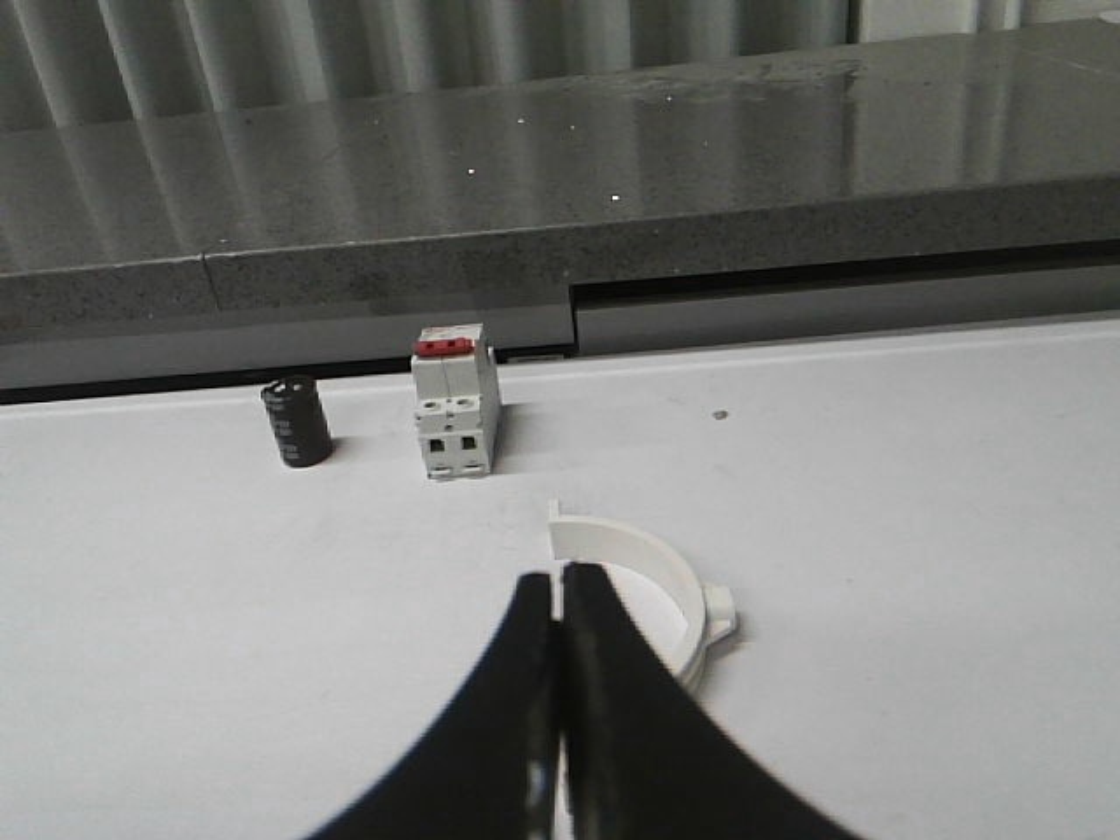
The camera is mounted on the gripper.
Relative to the camera, where is the breaker? Axes are x right, y down, z forward; units are inches.
(-2.1, -0.9, 17.9)
Assuming the axes x right, y down, z forward, what is the location of the black cylinder in inches relative to the camera?
(-5.8, 0.2, 19.1)
